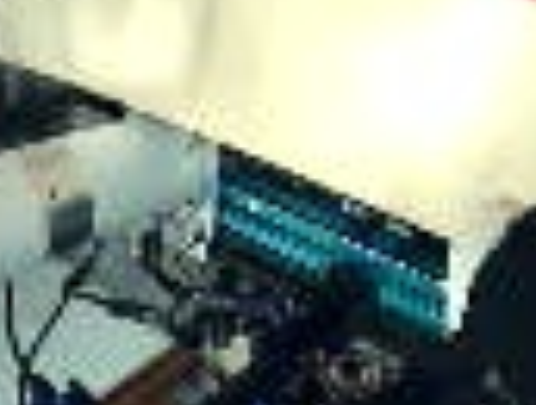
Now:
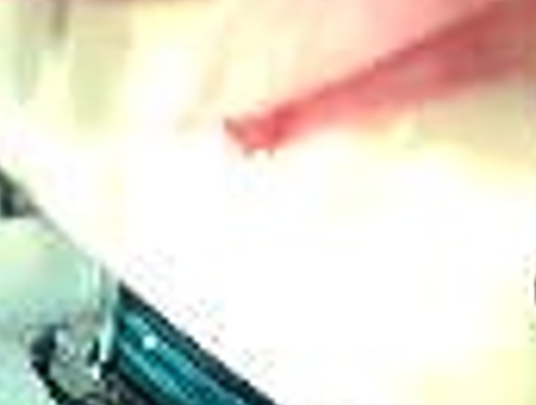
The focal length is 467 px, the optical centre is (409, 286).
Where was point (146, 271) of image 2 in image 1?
[250, 125]
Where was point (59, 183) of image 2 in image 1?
[147, 79]
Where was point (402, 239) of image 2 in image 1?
[486, 43]
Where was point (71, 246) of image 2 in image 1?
[172, 131]
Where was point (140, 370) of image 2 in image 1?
[245, 237]
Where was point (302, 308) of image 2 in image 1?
[406, 121]
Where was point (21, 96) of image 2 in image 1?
[89, 16]
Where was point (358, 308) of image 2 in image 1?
[456, 109]
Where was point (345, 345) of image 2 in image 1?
[448, 145]
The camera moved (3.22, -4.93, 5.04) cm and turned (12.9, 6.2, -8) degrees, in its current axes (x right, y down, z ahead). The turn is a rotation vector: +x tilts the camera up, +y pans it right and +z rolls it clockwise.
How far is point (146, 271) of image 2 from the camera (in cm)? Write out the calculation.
In image 1: (250, 125)
Lens distortion: too large to triangulate
Depth ≈ 28.3 cm
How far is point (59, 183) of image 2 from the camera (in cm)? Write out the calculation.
In image 1: (147, 79)
Lens distortion: too large to triangulate
Depth ≈ 31.0 cm
